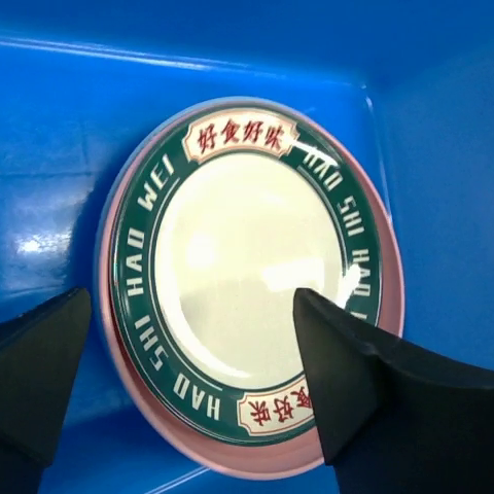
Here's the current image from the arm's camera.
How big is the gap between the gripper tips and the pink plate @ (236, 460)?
9.5 centimetres
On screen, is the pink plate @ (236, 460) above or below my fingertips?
below
